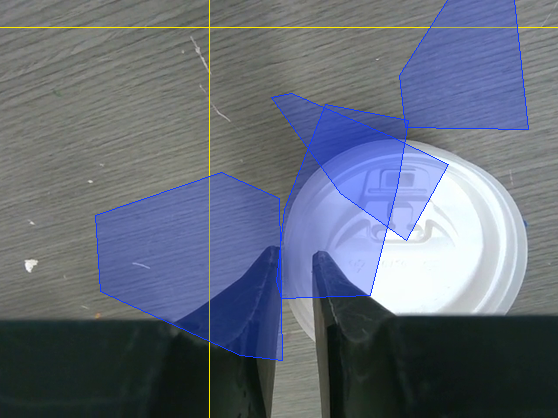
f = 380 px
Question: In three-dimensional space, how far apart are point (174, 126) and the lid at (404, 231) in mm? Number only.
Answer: 114

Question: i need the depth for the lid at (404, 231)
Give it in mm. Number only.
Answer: 153

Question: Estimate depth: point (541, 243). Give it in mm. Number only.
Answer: 175

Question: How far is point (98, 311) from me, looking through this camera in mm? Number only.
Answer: 224

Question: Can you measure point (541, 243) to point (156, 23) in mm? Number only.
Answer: 204

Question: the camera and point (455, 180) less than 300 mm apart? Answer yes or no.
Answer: yes

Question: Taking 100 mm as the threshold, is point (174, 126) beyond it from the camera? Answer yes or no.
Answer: yes

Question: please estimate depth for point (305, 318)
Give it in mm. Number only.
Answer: 162

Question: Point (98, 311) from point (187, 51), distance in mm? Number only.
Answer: 155

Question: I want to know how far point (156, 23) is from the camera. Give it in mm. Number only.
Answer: 163

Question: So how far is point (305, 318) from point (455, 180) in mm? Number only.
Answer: 85

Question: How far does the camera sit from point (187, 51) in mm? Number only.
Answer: 165

